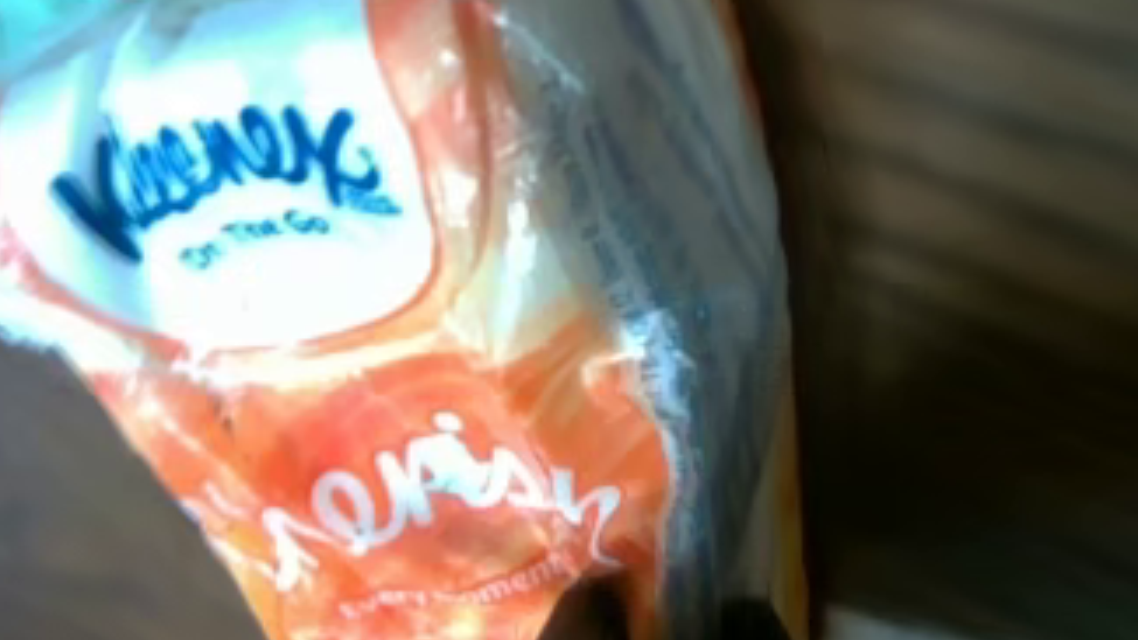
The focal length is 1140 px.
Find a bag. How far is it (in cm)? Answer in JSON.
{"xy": [365, 204], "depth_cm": 7.4}
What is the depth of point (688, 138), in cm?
8.0
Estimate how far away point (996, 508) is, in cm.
9.0
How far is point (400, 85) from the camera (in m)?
0.070
